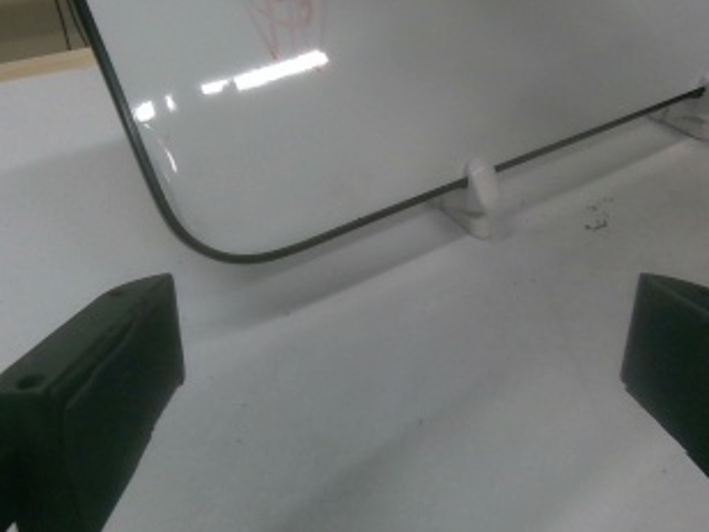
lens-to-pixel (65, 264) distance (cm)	21.0
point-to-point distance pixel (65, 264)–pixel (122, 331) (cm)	16.0
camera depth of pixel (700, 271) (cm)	21.2
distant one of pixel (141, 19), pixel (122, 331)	pixel (141, 19)
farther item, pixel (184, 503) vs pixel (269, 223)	pixel (269, 223)
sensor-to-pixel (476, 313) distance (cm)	19.4
